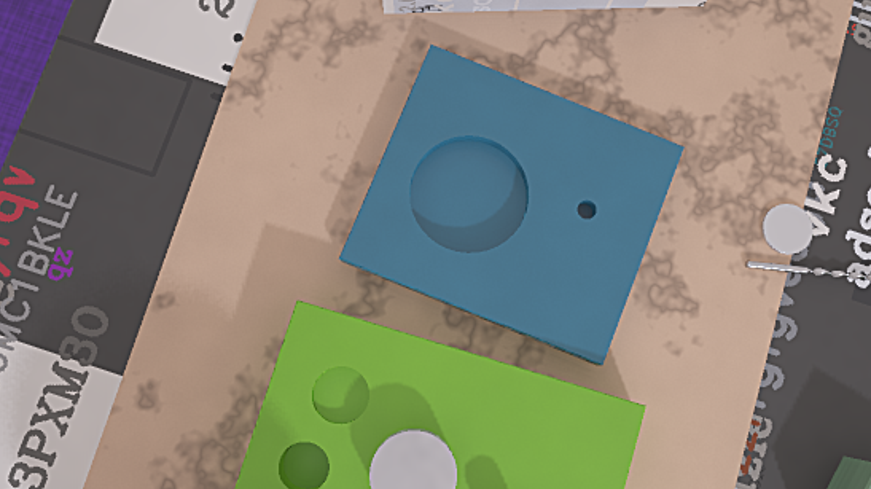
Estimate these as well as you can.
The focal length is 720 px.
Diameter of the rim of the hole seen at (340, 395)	0.9 in
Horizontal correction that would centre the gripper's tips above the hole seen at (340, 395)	1.9 in
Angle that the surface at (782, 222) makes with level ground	0°
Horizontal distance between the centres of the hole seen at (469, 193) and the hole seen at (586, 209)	1.9 in
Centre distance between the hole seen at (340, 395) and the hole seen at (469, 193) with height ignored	3.8 in
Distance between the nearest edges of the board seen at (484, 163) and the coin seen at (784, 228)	1.8 in
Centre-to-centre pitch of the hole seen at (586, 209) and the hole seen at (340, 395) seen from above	4.9 in
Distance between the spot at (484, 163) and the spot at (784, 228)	5.2 in
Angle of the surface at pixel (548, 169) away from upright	90°
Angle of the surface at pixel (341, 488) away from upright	90°
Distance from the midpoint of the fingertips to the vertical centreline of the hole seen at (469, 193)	4.4 in
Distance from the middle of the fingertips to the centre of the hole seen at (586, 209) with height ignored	4.8 in
